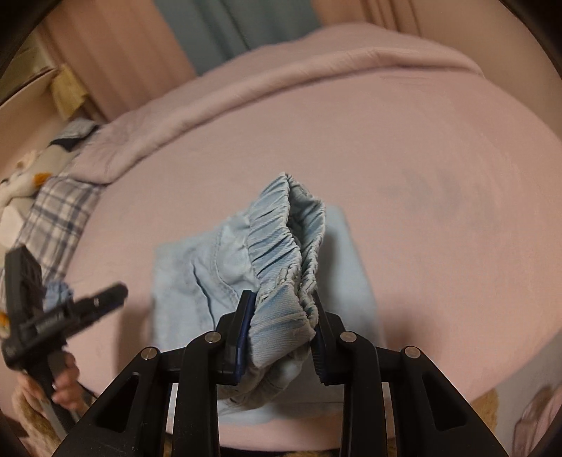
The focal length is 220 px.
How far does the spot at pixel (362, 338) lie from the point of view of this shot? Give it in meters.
0.072m
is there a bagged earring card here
no
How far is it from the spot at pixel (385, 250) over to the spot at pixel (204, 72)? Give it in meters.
1.465m
